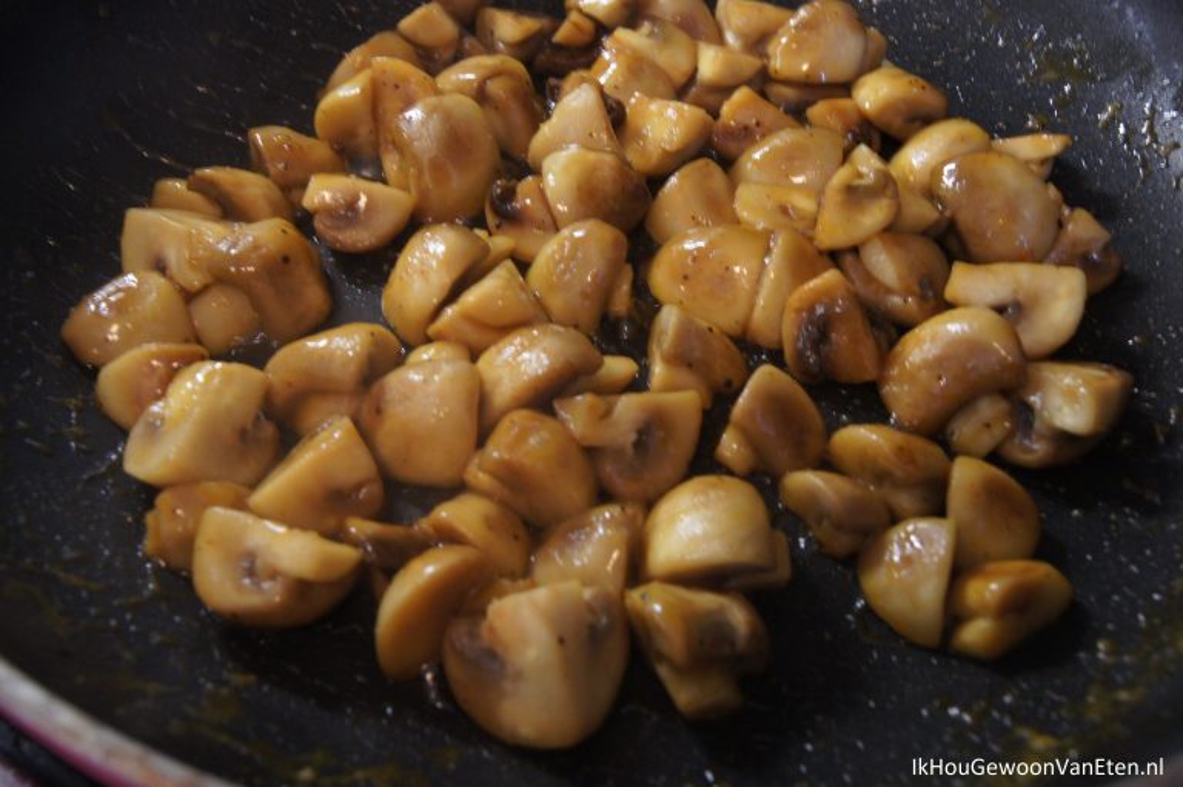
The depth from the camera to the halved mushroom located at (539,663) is 31.3 centimeters.
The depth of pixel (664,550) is 33.6 centimeters.
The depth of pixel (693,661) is 31.7 centimeters.
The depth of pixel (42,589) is 33.1 centimeters.
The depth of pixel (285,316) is 38.0 centimeters.
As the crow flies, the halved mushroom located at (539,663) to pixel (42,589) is 9.6 centimeters.
